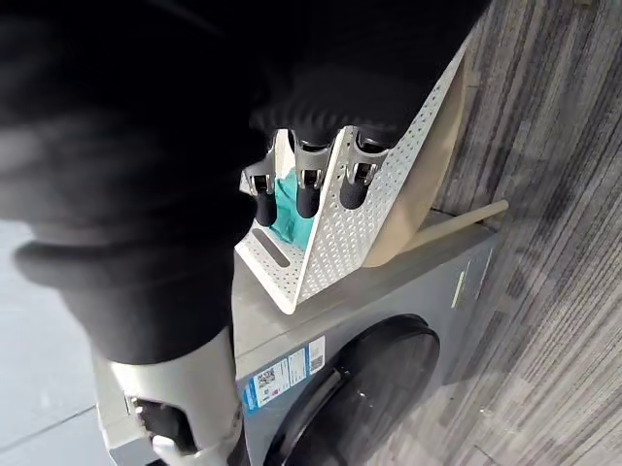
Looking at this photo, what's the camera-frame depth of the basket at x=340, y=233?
The depth is 34.2 centimeters.
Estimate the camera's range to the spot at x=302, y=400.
Roughly 47.7 centimeters.
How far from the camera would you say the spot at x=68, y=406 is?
It's 89.9 centimeters away.
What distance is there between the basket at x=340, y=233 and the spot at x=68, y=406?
roughly 106.8 centimeters
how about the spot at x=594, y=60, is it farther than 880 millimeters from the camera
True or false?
false
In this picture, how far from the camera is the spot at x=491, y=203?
Estimated at 65.9 centimeters.
